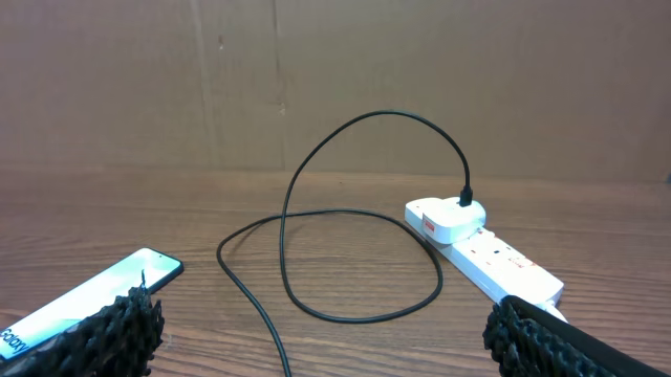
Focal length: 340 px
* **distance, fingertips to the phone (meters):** 0.363
